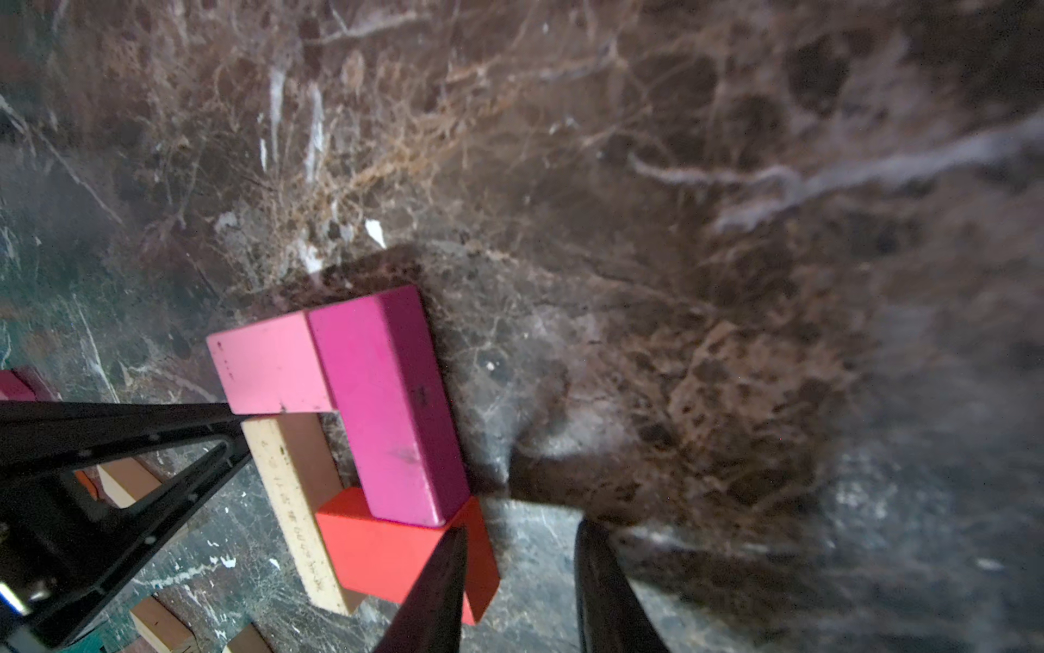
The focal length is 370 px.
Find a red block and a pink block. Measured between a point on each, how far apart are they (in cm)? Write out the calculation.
Red block: at (378, 552), depth ~ 11.3 cm
Pink block: at (371, 334), depth ~ 9.1 cm
Gap across the image ~ 6.3 cm
Depth gap = 11.3 - 9.1 = 2.2 cm
Total distance = sqrt(gap across the image**2 + depth gap**2) = sqrt(6.3**2 + 2.2**2) = 6.7 cm
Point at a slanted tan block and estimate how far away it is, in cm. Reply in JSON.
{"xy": [284, 438], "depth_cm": 12.8}
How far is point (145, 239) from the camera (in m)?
0.164
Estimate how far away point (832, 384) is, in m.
0.064
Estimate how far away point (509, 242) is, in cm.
8.5
